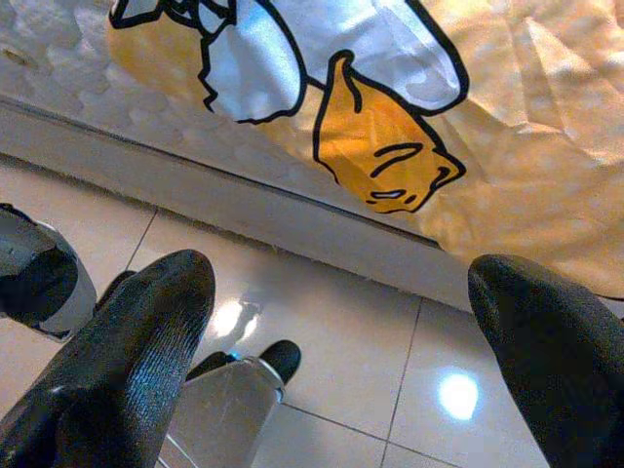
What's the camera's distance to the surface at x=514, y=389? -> 8.3 centimetres
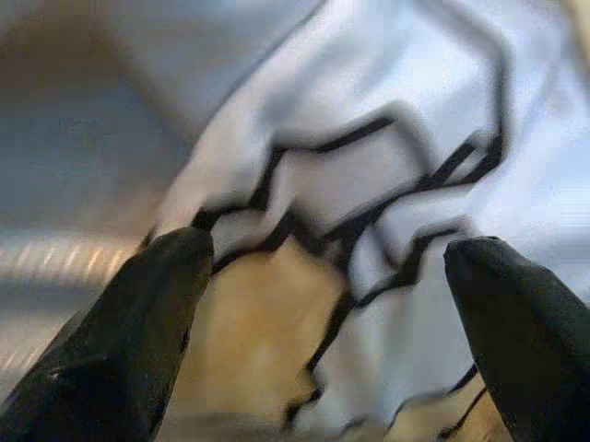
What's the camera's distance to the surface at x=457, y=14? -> 11.6 centimetres
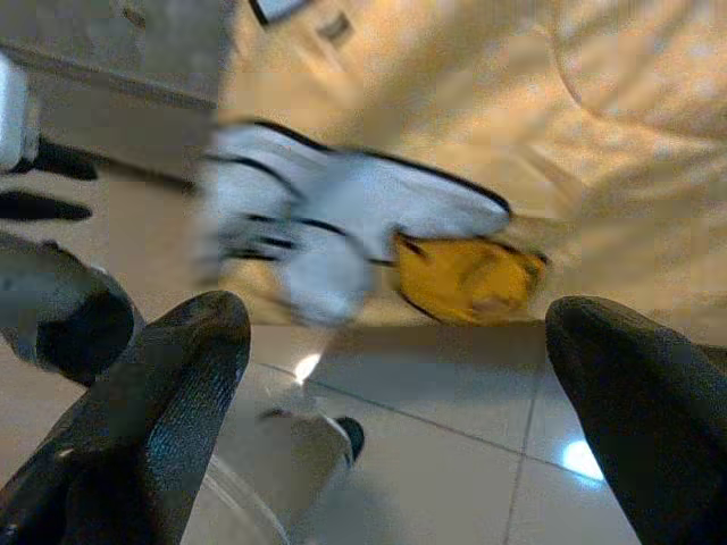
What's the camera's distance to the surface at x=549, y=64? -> 31.4 centimetres
